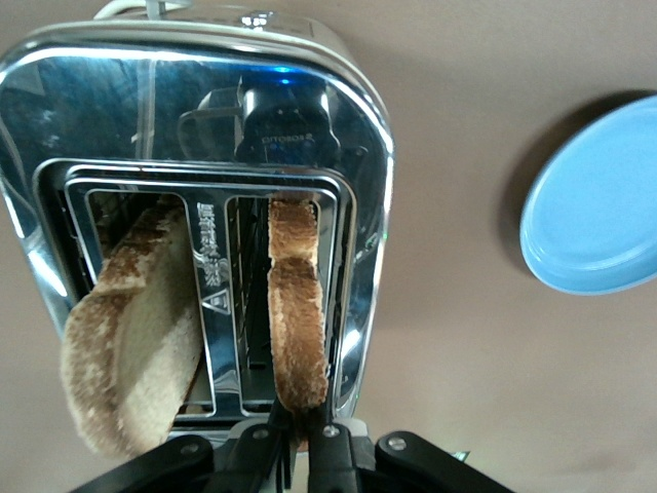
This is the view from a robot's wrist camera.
<question>In this wrist-camera shot, is the toast slice to the right or the left of the toaster?
1. left 2. right</question>
<answer>2.</answer>
<question>Which direction in the image, down or up, should the toaster be moved toward the toast slice?
1. up 2. down</question>
<answer>2.</answer>
<question>Looking at the gripper camera image, is the toast slice narrower than 0.03 metres?
1. No 2. Yes</question>
<answer>2.</answer>
